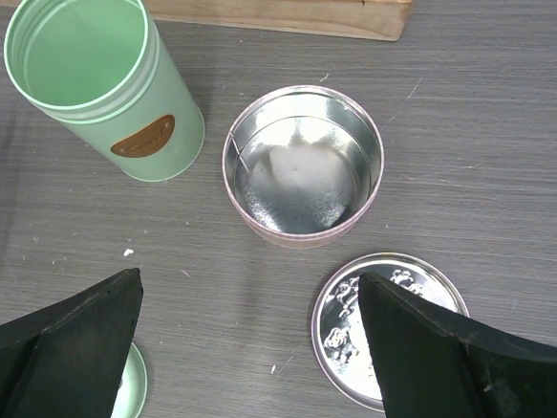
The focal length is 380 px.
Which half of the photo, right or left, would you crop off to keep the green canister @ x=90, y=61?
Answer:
right
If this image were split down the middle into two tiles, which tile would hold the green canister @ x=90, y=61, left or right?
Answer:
left
